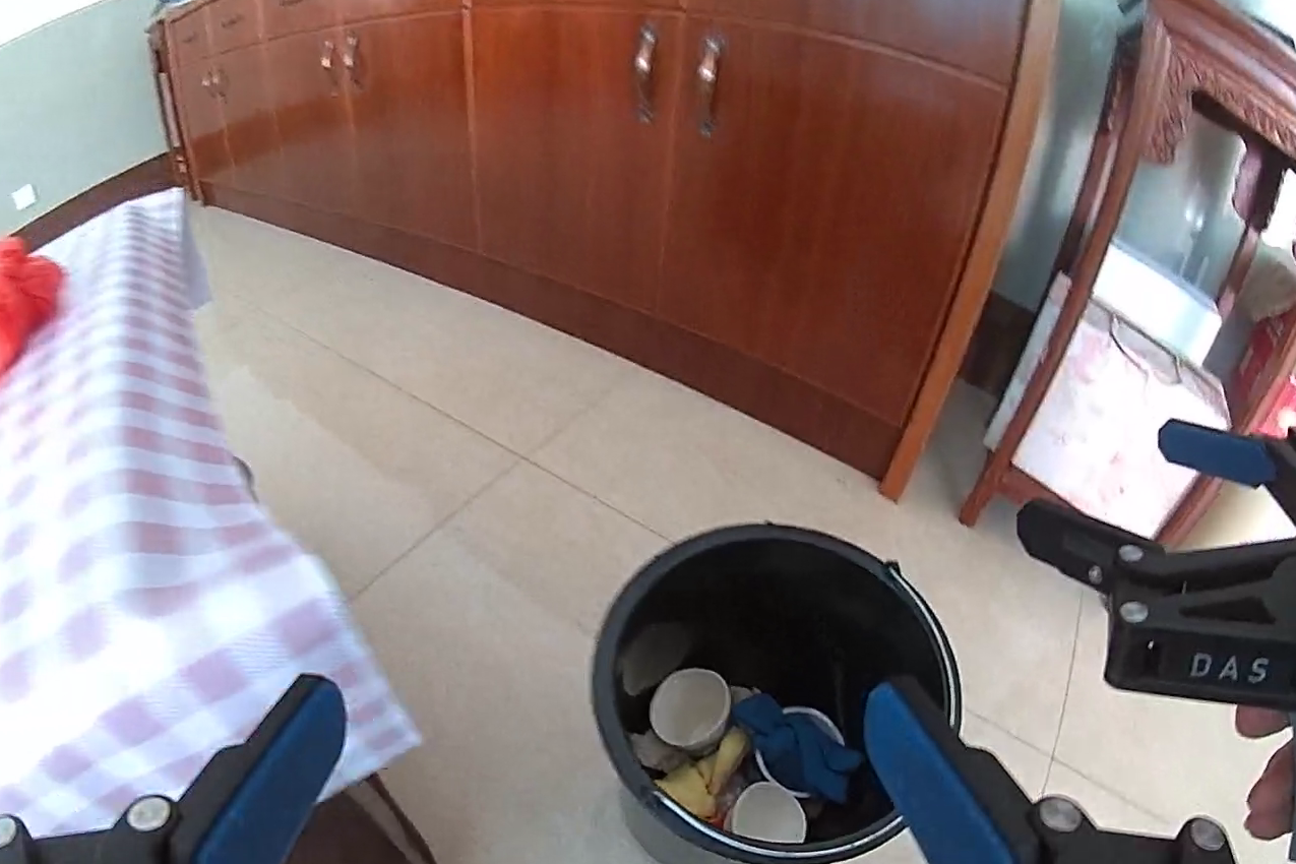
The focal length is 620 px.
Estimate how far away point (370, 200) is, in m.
1.150
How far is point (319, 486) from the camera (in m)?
0.796
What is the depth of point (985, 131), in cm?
45.6
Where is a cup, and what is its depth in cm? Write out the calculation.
Location: (693, 697)
Opposite edges: (675, 746), (708, 670)
Size in pixels = √((708 − 675)² + (746 − 670)²) = 83 px
True size ≈ 7.1 cm
Distance from the camera = focal length × true size ÷ size in pixels = 620 × 7.1 ÷ 83 = 53.0 cm
